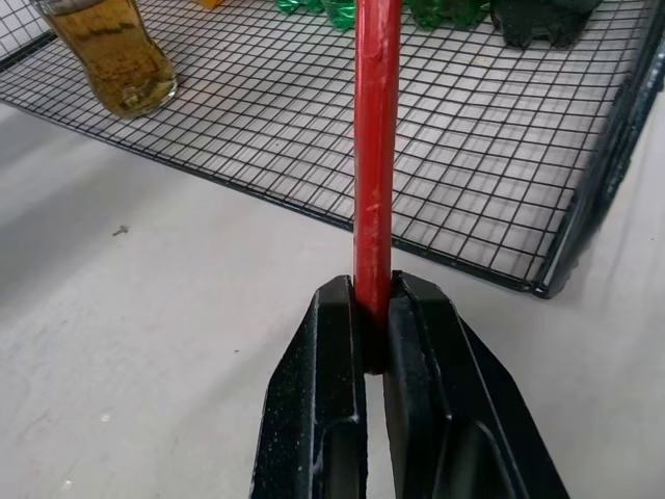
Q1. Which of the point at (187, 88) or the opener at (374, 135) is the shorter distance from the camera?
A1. The opener at (374, 135).

